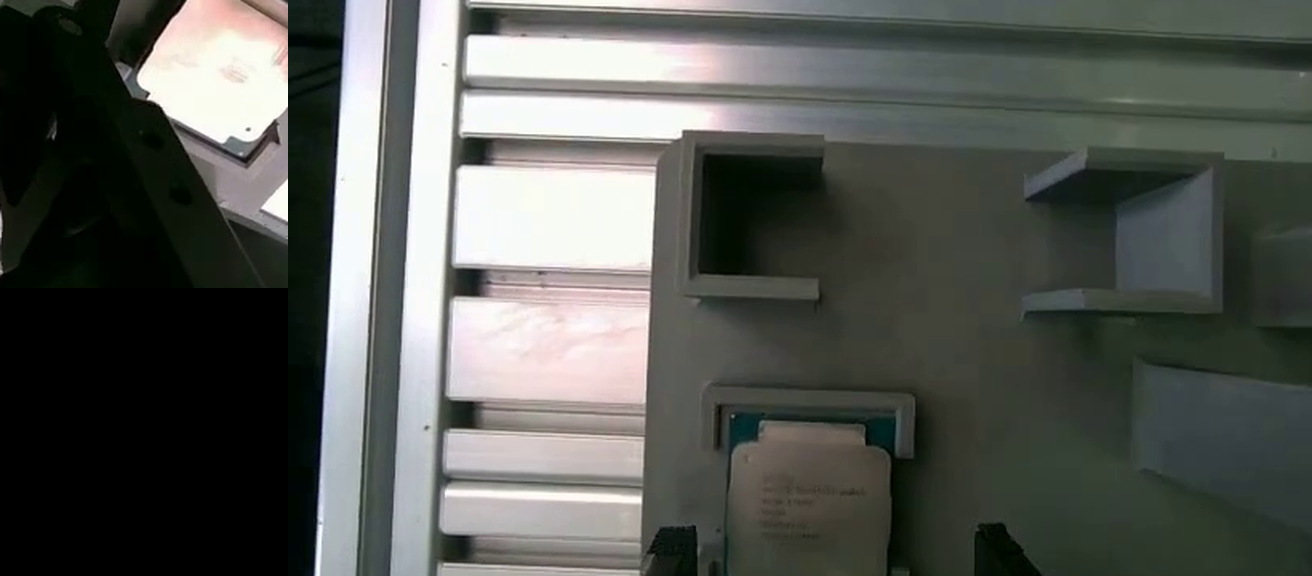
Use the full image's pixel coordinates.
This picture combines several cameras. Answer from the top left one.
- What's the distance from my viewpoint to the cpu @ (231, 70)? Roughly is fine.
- Around 166 millimetres.
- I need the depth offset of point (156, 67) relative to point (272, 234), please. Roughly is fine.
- Around 80 millimetres.
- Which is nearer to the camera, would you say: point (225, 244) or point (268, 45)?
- Point (225, 244).
